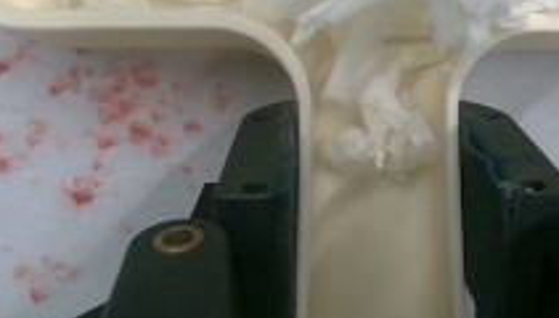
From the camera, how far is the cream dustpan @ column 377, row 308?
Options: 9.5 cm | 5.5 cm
9.5 cm
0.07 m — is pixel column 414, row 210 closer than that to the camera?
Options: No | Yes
No
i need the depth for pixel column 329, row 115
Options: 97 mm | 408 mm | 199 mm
97 mm
